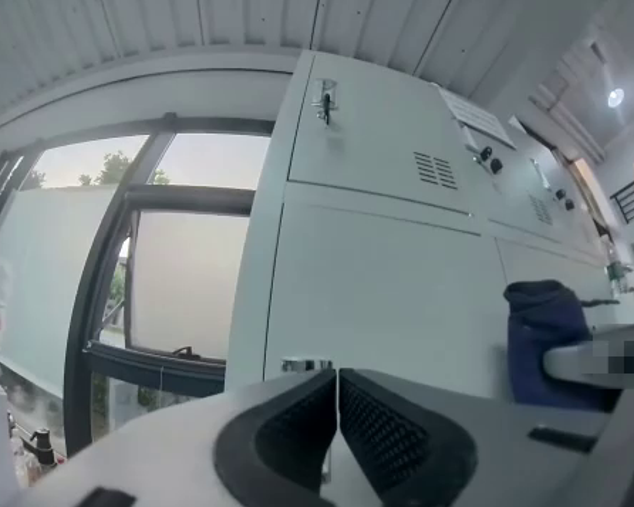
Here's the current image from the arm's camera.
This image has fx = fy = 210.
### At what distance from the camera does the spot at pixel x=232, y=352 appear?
Around 15.7 cm.

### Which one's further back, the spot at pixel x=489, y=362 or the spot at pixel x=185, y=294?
The spot at pixel x=185, y=294 is more distant.

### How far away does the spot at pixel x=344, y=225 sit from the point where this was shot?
I'd say 21.9 cm.

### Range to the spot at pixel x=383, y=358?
Somewhere near 17.0 cm.

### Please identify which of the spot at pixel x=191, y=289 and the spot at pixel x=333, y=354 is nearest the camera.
I'd say the spot at pixel x=333, y=354.

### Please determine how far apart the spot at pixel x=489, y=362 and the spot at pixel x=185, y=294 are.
117.5 cm or so.

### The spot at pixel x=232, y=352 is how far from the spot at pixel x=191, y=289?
They're about 101.4 cm apart.

